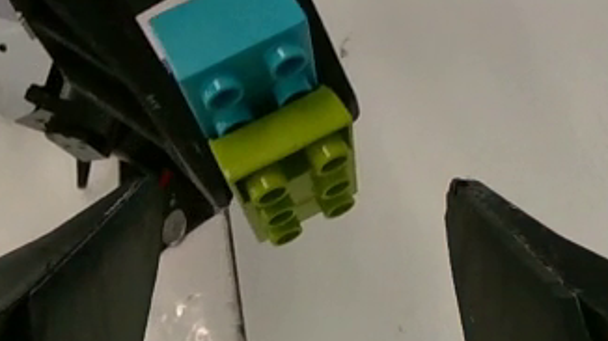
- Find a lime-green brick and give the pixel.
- (293,166)
